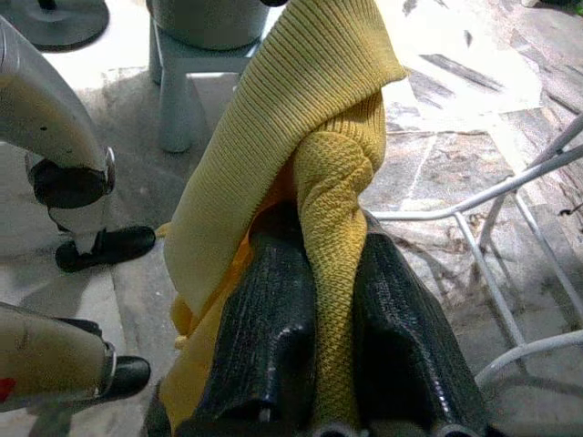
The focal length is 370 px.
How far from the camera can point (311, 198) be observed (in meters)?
0.07

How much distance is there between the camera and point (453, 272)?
0.91m

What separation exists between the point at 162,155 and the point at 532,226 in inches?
35.19

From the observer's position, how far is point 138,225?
0.78 m

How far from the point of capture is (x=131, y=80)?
939 mm

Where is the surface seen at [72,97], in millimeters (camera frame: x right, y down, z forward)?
(-214, -115, 359)

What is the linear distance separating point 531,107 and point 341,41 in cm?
150.8

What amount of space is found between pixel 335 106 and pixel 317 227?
0.078ft

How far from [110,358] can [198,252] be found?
429 millimetres

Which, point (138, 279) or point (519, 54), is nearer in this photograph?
point (138, 279)

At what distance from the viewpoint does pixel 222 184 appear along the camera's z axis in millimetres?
88

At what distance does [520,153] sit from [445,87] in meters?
0.32

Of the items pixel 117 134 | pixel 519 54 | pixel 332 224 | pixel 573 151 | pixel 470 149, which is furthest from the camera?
pixel 519 54

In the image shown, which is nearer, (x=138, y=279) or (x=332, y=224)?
(x=332, y=224)

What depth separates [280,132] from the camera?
0.07m

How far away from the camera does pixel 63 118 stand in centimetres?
35.0

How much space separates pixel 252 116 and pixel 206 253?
0.143 ft

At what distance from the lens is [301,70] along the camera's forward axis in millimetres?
71

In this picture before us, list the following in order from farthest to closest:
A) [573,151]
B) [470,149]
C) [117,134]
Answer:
[470,149] > [117,134] > [573,151]

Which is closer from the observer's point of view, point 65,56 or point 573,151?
point 573,151

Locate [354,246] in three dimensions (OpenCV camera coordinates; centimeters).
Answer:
(1.2, 0.6, 6.7)

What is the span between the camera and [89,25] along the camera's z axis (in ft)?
3.18

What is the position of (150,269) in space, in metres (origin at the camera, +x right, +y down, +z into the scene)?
(-0.285, 0.111, 0.746)
